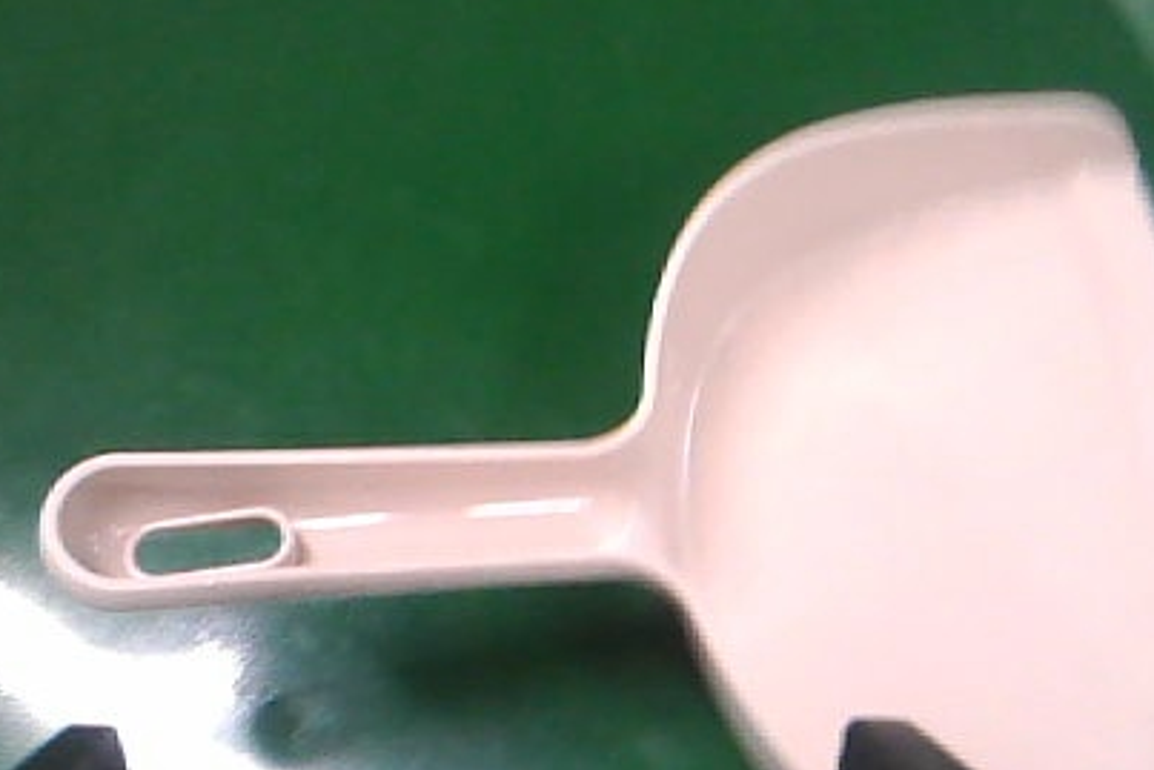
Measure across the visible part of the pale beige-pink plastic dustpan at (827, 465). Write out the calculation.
True size ≈ 17.9 cm
Edges: (743, 733), (941, 102)
Apparent size = √((941 − 743)² + (733 − 102)²) = 661 px
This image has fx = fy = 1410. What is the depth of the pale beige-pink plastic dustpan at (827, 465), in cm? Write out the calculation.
Depth = focal length × true size ÷ apparent size = 1410 × 17.9 ÷ 661 = 38.2 cm
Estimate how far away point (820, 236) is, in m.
0.38
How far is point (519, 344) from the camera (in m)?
0.39
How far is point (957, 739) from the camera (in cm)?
34.4
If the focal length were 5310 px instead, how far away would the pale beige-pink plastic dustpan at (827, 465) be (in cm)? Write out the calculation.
Depth = focal length × true size ÷ apparent size = 5310 × 17.9 ÷ 661 = 143.8 cm
